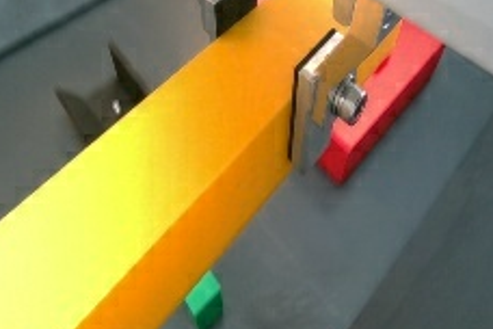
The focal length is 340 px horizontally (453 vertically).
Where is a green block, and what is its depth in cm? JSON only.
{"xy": [204, 301], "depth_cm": 29.8}
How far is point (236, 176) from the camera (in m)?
0.12
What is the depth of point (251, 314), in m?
0.34
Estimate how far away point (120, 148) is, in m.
0.12
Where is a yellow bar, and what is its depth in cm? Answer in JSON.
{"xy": [83, 273], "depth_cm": 9.8}
